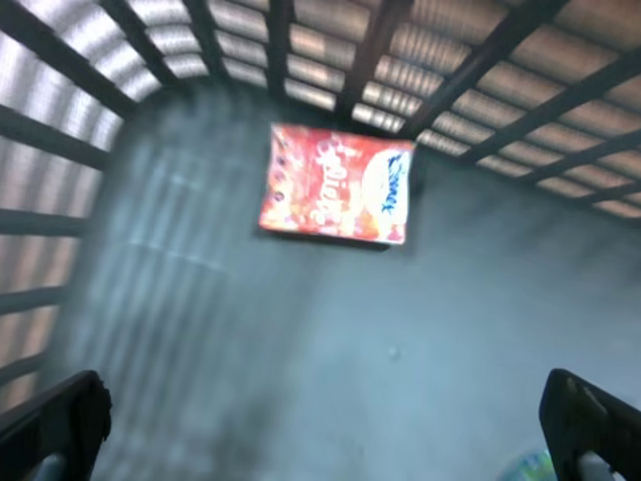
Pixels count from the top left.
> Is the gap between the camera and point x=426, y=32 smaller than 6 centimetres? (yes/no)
no
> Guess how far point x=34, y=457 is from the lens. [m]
0.073 metres
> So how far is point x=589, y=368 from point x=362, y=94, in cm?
21.3 centimetres
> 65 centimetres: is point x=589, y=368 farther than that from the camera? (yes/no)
no
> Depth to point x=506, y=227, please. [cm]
25.3 centimetres
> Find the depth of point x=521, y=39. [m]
0.126 metres
